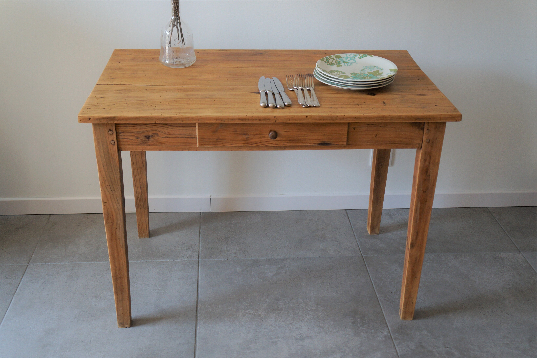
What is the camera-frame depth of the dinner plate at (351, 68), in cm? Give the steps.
Edge pixels: (315, 66), (396, 66)
True span across the view: about 23.9 cm
Span in pixels = 396 - 315 = 81 px
Focal length: about 580 px
Depth = focal length * true span / span in pixels = 580 * 23.9 / 81 = 171.1 cm
